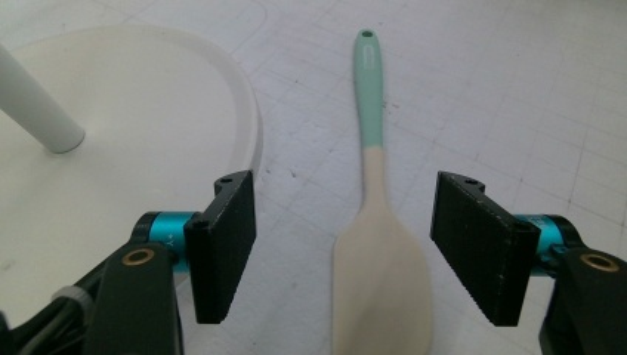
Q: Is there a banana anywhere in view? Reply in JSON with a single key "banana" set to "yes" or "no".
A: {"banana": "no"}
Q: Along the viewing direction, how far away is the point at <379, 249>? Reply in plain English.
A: Close to 5.8 inches.
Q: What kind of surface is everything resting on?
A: A whitish surface with faint grid lines
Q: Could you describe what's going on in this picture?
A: Two black gripper jaws with teal parts frame a spatula that has a pale green handle and a cream-coloured head. It lies on a whitish surface marked with faint grid lines. To the left is a round white disc-like object, with a white rod above it.
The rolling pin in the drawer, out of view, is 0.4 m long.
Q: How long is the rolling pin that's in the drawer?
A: 0.4 m
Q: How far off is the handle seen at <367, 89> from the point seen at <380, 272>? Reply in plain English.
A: Around 4.4 inches, point to point.
